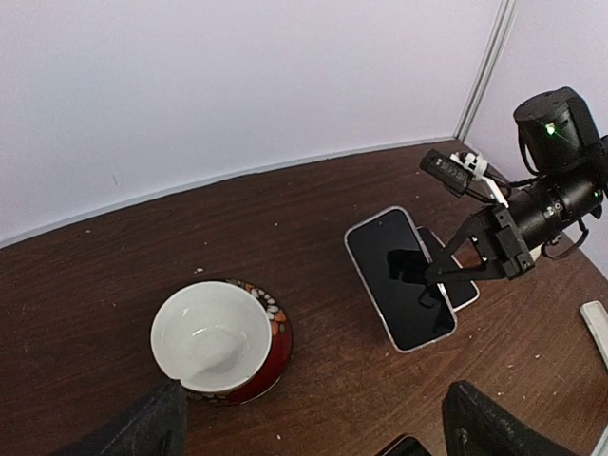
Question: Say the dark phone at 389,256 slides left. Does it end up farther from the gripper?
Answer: no

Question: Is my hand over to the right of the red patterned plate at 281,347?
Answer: yes

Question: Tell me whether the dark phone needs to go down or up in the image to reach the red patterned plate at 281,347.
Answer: down

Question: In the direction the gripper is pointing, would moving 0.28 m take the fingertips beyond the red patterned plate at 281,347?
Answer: yes

